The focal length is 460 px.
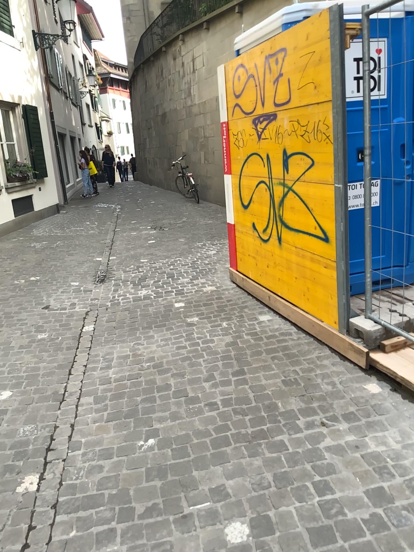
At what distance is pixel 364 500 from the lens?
1896 mm

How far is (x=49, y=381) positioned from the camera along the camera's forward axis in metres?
3.12

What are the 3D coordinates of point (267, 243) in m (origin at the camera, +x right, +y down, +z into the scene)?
(0.54, -0.23, 4.00)

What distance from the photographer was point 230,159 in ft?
14.5

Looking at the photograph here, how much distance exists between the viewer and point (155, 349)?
350 centimetres

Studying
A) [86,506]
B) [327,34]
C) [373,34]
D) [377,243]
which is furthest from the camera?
[377,243]

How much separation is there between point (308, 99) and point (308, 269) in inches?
46.6

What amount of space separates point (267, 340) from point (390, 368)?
97 cm

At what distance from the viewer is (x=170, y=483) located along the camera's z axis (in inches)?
83.3

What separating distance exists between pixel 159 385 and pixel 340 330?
1.27 meters

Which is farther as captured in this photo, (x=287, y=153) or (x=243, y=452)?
(x=287, y=153)

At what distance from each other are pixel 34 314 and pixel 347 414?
121 inches

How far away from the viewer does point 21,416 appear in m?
2.74

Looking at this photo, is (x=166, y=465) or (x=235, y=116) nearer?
(x=166, y=465)

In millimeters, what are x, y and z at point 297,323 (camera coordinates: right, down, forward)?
(715, 418, 3576)

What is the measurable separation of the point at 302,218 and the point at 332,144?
0.69 m

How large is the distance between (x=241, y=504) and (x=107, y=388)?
52.5 inches

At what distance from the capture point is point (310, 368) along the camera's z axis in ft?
9.74

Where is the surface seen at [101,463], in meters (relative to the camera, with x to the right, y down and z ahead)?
(-0.52, 0.97, 2.29)

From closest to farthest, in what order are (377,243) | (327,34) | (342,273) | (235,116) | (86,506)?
(86,506), (327,34), (342,273), (377,243), (235,116)

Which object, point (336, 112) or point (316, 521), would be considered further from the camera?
point (336, 112)

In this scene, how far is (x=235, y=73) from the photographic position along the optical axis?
403cm

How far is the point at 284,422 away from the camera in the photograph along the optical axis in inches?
96.7
